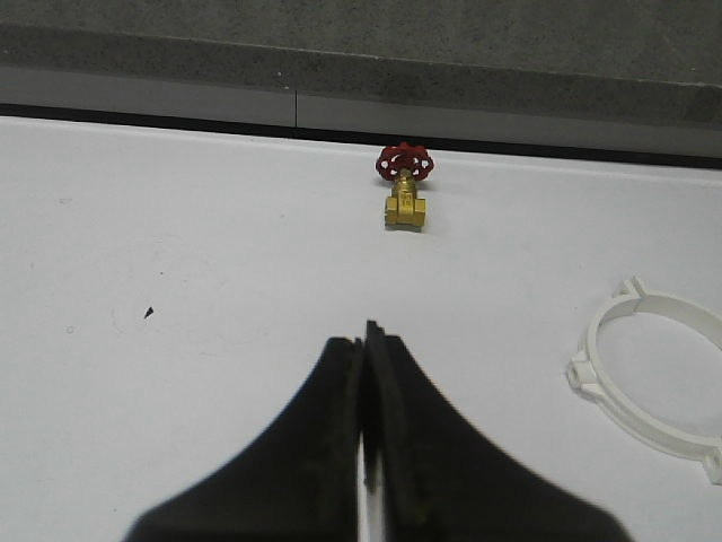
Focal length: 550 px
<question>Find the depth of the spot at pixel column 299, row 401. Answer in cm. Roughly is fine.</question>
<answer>9 centimeters.</answer>
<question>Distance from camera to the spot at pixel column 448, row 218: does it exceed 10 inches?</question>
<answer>Yes.</answer>
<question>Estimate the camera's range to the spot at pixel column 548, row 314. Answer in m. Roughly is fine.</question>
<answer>0.43 meters.</answer>
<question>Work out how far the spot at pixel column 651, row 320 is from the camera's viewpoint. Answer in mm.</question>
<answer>431 millimeters.</answer>
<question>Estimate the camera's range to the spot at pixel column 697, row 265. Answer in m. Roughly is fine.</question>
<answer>0.48 meters.</answer>
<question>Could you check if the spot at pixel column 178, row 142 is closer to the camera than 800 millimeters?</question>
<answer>Yes.</answer>
